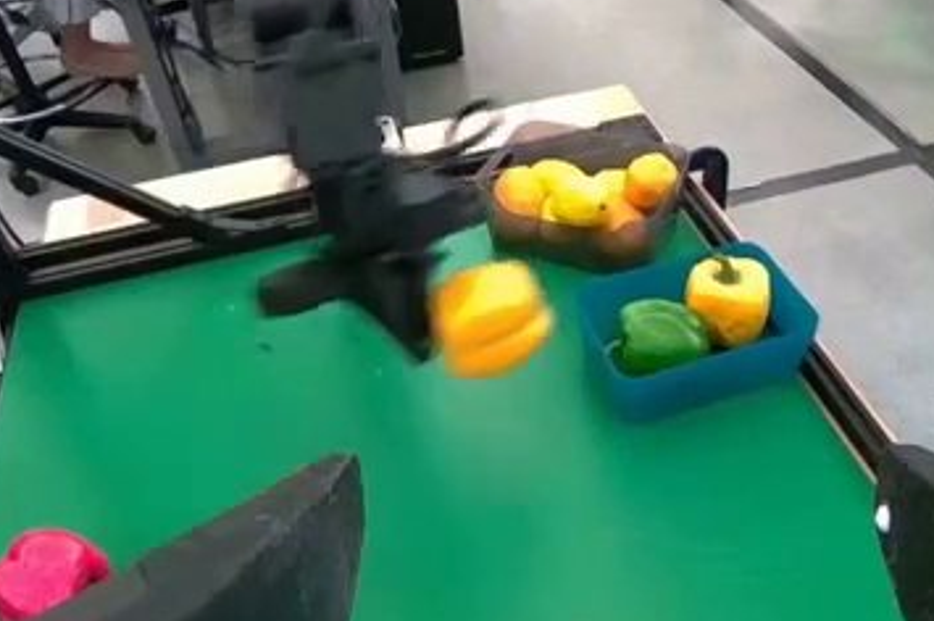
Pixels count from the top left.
I'm curious how wide the yellow pepper near (730,280) is.
69 millimetres
The green pepper near (666,335) — how wide is it in reality?
75 millimetres
how far between the blue basket near (743,369) and the yellow pepper near (730,280)
80 millimetres
Which is farther from the spot the photo was taken from, the green pepper near (666,335) or the yellow fruit near (653,174)?
the yellow fruit
